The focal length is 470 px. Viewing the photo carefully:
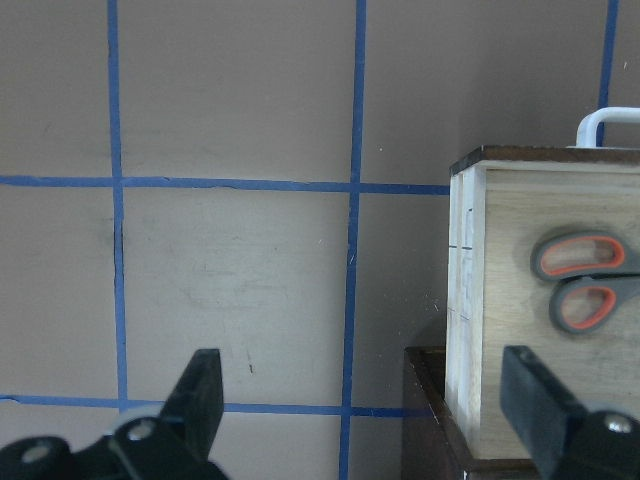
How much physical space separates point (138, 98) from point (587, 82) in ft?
1.430

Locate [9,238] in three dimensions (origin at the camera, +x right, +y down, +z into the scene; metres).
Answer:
(-0.322, 0.000, 0.471)

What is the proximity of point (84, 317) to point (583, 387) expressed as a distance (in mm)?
466

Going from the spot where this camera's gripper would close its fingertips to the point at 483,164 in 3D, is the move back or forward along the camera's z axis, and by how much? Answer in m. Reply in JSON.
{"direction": "forward", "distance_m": 0.142}

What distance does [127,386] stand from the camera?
490 millimetres

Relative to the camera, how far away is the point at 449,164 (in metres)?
0.460

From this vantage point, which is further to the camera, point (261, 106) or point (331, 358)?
point (331, 358)

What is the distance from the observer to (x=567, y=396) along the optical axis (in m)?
0.110

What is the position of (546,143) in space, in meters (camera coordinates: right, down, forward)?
(0.214, -0.094, 0.458)

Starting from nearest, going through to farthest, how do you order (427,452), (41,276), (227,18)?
(427,452)
(227,18)
(41,276)

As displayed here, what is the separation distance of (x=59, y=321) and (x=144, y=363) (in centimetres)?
9.7

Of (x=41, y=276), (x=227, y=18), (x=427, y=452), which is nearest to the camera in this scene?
(x=427, y=452)

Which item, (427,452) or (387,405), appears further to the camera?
(387,405)

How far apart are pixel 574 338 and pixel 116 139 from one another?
0.446 m

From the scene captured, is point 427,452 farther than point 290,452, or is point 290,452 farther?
point 290,452

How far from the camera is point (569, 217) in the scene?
0.355m

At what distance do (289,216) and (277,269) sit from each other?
0.055 metres

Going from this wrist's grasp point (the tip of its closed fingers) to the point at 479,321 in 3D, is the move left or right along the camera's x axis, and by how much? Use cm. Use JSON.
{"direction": "right", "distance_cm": 9.0}

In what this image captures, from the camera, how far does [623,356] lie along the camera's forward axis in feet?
1.187

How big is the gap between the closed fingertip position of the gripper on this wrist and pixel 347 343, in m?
0.330

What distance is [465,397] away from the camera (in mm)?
323

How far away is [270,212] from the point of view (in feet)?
1.530

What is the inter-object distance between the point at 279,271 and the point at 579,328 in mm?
270

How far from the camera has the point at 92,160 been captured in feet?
1.514

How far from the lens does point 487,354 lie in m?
0.362

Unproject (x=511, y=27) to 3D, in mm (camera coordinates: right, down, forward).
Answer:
(175, -202, 445)

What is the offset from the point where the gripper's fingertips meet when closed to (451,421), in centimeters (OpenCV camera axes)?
(7.7, 9.2, 17.4)
